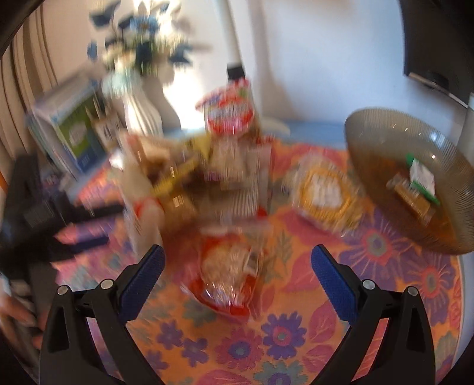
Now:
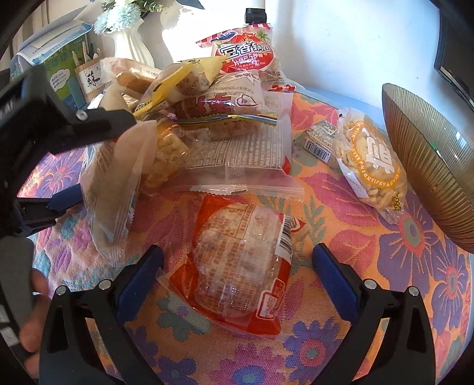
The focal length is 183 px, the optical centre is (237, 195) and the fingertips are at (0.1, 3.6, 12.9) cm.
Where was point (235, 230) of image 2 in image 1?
[223, 259]
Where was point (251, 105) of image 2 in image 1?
[234, 175]
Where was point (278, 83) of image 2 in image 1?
[260, 138]
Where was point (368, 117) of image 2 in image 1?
[326, 159]
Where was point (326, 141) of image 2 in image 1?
[293, 185]
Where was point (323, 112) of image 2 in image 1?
[300, 152]
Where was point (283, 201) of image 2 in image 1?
[261, 235]
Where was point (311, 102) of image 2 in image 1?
[289, 145]
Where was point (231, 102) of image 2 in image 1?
[220, 175]
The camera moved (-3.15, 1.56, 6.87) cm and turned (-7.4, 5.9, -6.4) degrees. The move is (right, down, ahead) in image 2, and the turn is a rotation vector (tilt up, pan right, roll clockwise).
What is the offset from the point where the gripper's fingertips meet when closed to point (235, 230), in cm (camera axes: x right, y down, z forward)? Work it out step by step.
Match in image 1: (223, 259)
Lens distortion: small
Corrected for the turn = (223, 259) rotated by (7.4, -5.9, 6.4) degrees = (199, 231)
Parallax in x = 199 − 235 = -36 px
Pixels from centre = 199 − 237 = -38 px
Depth = (focal length × move right − pixels from centre × move ahead) / parallax = (183 × (-3.15) − (-38) × 6.87) / (-36) = (-576.45 − (-261.06)) / (-36) = -315.39 / (-36) = 8.8 cm
Right of the camera = (x − centre x) × depth / focal length = (235 − 237) × 8.8 / 183 = -0.1 cm
Down from the camera = (y − centre y) × depth / focal length = (230 − 195) × 8.8 / 183 = 1.7 cm
Offset = (right, down, depth) − fingertips = (-0.1, 1.7, 8.8) − (0.1, 3.6, 12.9) = (-0.2, -1.9, -4.1) cm
Would closing now pinch that exact spot? no
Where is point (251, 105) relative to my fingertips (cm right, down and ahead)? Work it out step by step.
Match in image 1: (234, 175)
Lens distortion: too large to triangulate
Depth ≈ 11.0 cm
Right of the camera ≈ 0.9 cm
Down from the camera ≈ -5.9 cm
Offset = (right, down, depth) − fingertips = (0.9, -5.9, 11.0) − (0.1, 3.6, 12.9) = (0.8, -9.5, -1.9) cm
Would closing now pinch that exact spot? no
